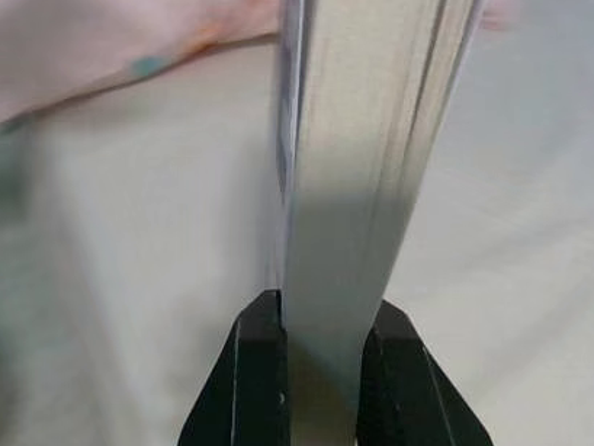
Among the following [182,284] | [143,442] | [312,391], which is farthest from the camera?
[182,284]

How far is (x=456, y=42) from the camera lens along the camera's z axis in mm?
70

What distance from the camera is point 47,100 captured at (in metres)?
0.510

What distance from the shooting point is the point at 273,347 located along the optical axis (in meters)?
0.080

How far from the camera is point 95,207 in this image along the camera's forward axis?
468mm

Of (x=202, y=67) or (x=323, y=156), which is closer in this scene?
(x=323, y=156)

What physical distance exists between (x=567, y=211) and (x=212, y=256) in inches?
12.56

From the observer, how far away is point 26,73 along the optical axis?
0.492 metres

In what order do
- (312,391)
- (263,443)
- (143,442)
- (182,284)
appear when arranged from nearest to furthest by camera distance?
(263,443)
(312,391)
(143,442)
(182,284)

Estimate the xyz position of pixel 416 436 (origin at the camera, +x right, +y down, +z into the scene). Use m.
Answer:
(0.014, 0.026, 0.072)

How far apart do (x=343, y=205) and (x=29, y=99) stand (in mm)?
496

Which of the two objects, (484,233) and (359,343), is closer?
(359,343)

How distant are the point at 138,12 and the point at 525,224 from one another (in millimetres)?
383

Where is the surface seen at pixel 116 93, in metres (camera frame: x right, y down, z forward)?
(-0.167, -0.119, 0.548)

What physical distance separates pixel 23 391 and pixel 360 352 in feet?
2.831

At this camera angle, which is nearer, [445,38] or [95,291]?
[445,38]

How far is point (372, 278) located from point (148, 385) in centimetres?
33.7

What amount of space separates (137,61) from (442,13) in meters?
0.513

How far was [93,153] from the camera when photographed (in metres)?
0.501

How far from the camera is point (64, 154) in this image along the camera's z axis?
50.3 centimetres

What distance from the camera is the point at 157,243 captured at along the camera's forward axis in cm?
45.3

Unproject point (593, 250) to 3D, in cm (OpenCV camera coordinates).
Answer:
(25.0, 2.4, 51.9)

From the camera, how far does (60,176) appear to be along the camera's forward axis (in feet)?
1.626
